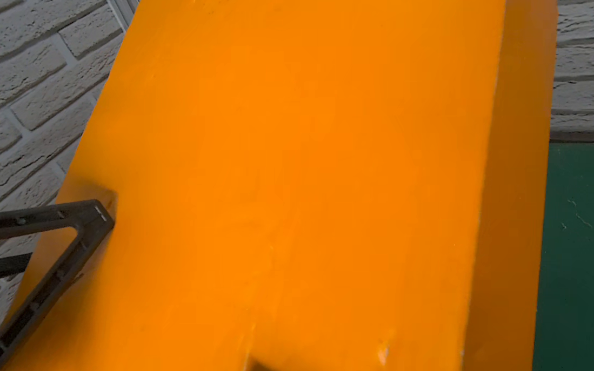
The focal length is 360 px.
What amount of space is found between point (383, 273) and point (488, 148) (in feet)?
0.107

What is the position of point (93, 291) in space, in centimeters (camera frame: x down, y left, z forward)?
(4.5, 9.1, 16.9)

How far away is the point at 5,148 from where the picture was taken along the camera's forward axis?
552 mm

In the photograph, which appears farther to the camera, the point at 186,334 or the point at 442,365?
the point at 186,334

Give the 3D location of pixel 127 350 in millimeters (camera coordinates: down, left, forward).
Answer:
(56, 61, 135)

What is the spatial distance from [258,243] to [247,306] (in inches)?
0.66

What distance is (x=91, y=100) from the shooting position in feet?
2.134

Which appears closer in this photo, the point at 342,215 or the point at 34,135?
the point at 342,215

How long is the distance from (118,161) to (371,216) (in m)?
0.163

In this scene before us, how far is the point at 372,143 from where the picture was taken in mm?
90

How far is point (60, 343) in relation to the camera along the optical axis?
173 mm

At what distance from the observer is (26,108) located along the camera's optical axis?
570mm

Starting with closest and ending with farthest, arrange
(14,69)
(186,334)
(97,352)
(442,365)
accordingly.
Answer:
(442,365) < (186,334) < (97,352) < (14,69)

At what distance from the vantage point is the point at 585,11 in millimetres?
373

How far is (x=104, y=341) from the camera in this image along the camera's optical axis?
14.8 centimetres

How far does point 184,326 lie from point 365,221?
7.1 centimetres

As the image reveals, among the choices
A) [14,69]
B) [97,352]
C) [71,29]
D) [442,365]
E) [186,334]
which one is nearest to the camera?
[442,365]

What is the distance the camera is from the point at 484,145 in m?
0.072

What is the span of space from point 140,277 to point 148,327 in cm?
2.2

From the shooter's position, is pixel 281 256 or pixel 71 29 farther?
pixel 71 29

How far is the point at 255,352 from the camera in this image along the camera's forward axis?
9.6 centimetres

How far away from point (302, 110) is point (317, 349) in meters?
0.064

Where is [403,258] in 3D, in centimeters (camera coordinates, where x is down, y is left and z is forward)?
(1.5, -2.3, 7.6)
